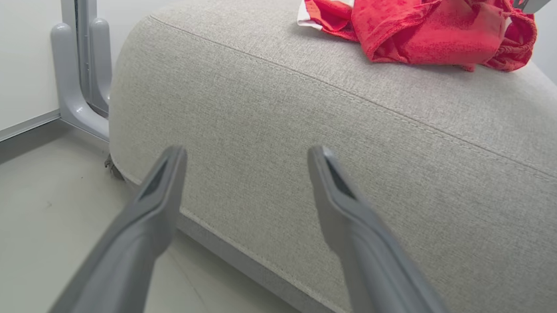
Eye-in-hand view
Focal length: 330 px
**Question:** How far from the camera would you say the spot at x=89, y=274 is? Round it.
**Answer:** 6 cm or so.

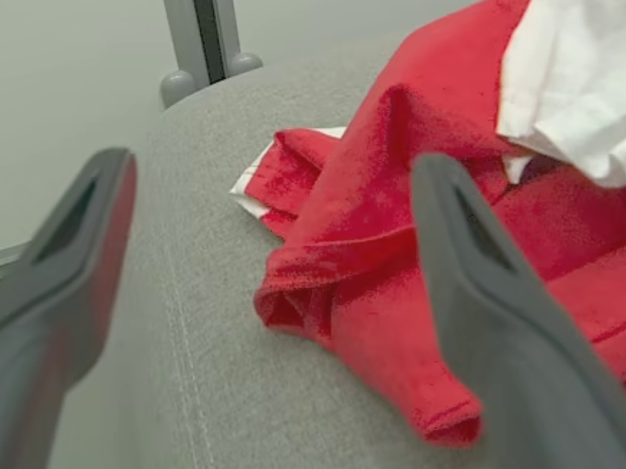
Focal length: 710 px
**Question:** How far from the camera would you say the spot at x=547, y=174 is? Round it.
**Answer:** 25 cm or so.

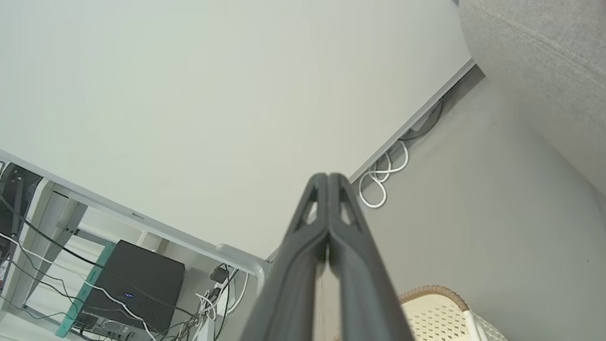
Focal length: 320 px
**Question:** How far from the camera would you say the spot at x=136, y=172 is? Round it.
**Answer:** 88 cm or so.

